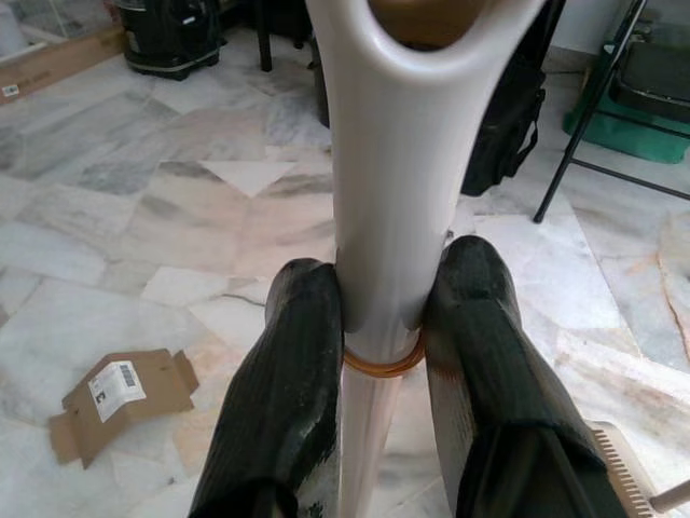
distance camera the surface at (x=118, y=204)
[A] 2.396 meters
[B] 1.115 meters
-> [B] 1.115 meters
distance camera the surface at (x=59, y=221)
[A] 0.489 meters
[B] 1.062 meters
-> [B] 1.062 meters
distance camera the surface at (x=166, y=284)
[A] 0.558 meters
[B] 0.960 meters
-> [B] 0.960 meters
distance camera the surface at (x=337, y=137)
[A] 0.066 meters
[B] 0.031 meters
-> [A] 0.066 meters
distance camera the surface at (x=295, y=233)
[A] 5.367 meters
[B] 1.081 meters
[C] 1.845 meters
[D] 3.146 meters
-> [B] 1.081 meters
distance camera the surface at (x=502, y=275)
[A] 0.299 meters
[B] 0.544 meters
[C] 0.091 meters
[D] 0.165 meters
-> [C] 0.091 meters
